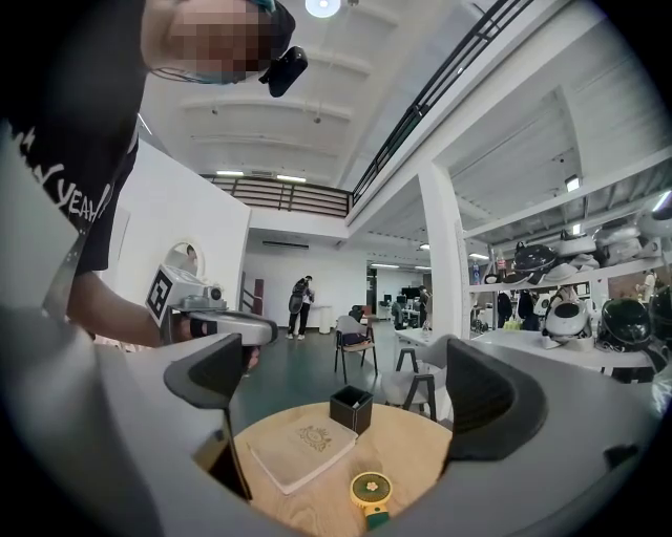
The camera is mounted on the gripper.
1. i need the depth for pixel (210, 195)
61.7 in
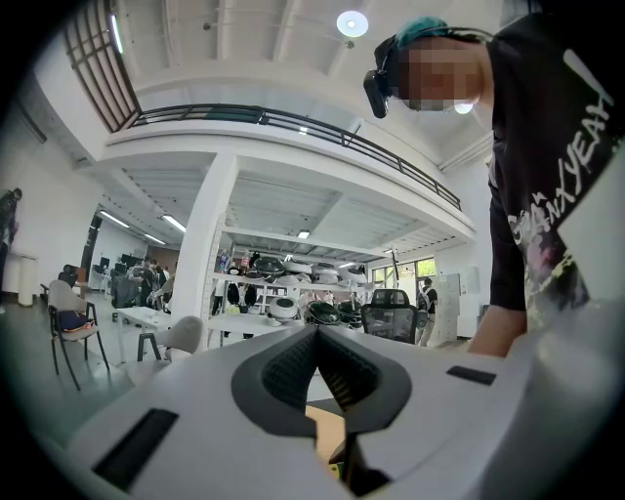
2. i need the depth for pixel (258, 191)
89.4 in
